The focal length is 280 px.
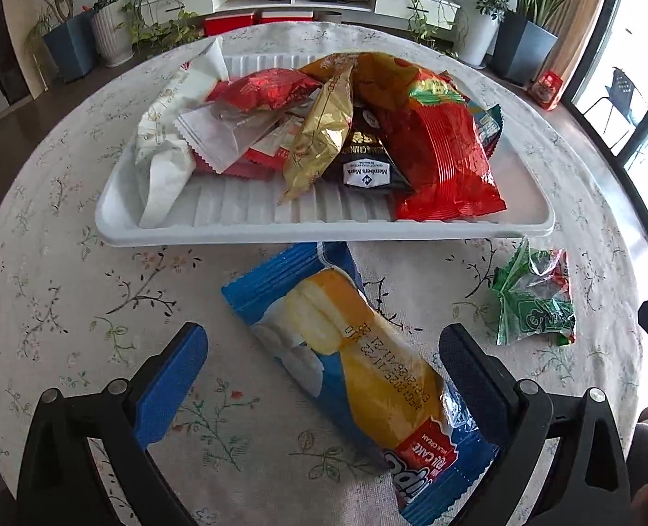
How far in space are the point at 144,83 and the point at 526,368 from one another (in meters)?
0.442

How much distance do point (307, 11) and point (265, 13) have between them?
0.269m

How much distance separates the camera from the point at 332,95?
140mm

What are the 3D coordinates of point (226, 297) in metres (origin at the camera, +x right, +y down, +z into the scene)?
(-0.041, 0.015, 0.116)

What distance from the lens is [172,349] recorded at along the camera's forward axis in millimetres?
86

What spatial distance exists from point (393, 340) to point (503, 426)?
0.175 feet

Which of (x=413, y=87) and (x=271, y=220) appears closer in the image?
(x=413, y=87)

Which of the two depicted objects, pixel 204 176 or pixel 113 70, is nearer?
pixel 204 176

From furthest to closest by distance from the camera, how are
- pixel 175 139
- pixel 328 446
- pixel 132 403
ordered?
pixel 175 139
pixel 328 446
pixel 132 403

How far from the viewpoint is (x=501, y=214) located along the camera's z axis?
0.533 ft

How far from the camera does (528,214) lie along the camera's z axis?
14.9cm

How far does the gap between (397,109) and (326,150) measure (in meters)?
0.064

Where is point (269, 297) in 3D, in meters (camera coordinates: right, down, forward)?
(-0.023, 0.015, 0.118)

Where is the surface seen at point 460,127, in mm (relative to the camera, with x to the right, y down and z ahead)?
(84, -82, 146)

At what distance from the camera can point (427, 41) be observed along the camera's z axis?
4.109 ft

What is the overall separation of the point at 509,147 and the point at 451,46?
2028mm

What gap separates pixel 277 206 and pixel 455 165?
0.351 feet

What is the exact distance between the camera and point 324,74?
0.159 meters

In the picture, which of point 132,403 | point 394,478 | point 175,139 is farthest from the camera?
point 175,139

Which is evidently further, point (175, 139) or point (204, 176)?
point (204, 176)

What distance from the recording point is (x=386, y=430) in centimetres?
8.9

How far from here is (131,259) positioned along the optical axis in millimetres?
140

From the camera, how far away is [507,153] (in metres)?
0.173
